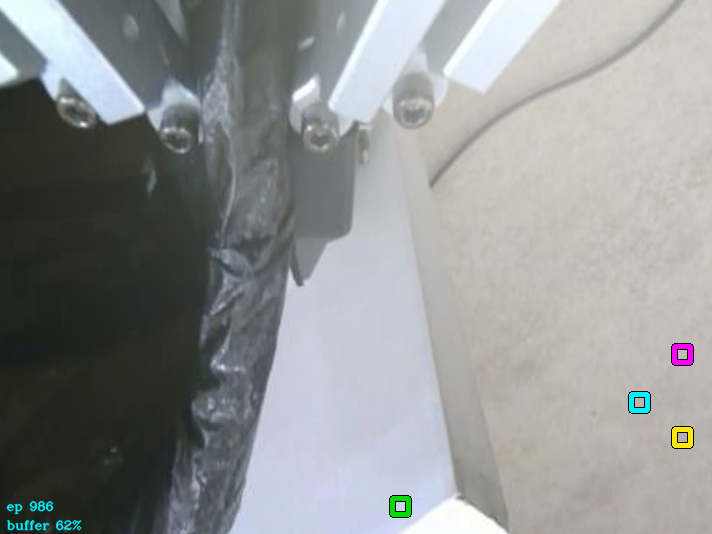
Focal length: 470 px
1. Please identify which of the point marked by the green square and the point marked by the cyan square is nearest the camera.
The point marked by the green square.
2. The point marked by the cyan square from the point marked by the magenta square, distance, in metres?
0.091 m.
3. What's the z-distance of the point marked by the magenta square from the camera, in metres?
0.758 m.
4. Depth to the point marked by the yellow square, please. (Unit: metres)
0.861 m.
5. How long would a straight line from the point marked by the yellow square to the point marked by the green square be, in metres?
0.895 m.
